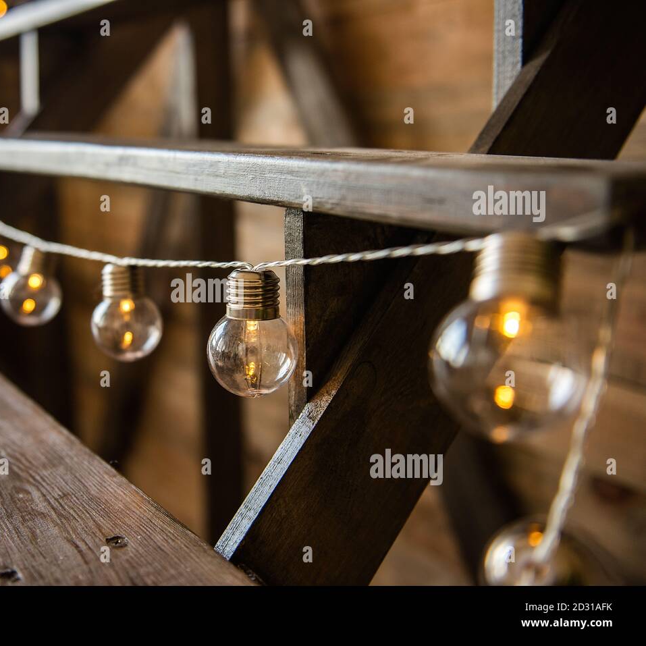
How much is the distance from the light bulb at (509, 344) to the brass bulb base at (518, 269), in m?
0.028 meters
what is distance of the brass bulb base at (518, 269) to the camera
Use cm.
39.0 centimeters
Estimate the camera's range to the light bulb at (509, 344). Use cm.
40.5 centimeters
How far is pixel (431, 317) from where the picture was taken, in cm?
56.6 centimeters
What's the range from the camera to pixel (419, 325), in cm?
56.4 centimeters
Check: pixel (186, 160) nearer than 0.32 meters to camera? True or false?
false
